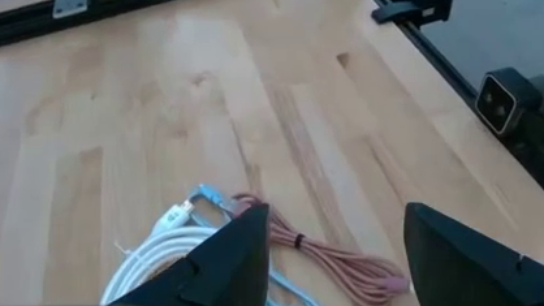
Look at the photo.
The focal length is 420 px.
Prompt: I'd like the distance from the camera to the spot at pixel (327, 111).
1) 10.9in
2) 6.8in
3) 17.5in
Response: 3)

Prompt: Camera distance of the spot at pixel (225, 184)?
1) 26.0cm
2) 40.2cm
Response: 2)

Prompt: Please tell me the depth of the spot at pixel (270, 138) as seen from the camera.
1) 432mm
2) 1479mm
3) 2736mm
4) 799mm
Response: 1)

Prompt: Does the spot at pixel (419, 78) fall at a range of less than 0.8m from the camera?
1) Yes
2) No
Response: 1)

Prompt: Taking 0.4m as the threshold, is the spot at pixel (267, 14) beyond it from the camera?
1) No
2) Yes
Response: 2)

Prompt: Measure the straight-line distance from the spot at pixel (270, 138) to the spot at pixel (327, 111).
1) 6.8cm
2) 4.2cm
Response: 1)

